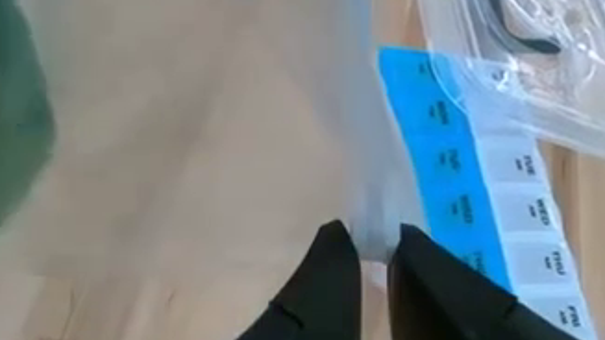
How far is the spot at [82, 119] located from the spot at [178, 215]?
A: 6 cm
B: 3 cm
A
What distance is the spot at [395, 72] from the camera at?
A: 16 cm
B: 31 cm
B
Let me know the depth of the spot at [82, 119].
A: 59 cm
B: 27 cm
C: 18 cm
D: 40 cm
B
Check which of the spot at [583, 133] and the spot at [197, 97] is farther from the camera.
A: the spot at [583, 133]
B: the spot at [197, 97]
A
